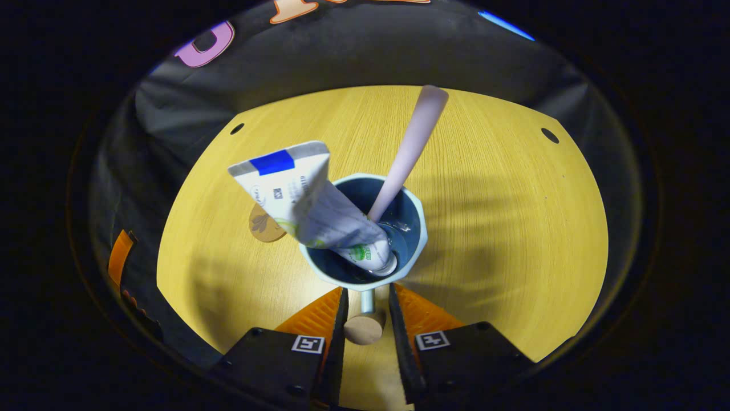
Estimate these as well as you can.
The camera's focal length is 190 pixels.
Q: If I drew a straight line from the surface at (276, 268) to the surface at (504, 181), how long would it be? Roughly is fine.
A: The distance is about 32 centimeters.
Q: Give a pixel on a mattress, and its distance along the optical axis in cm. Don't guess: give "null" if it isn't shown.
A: null
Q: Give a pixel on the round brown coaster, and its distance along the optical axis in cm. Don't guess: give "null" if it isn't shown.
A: (263, 224), 22 centimeters
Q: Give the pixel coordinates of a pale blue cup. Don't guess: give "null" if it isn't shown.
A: (421, 232)
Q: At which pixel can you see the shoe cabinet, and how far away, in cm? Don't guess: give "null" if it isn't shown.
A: null
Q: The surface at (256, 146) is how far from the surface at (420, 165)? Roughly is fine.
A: Roughly 33 centimeters in a straight line.
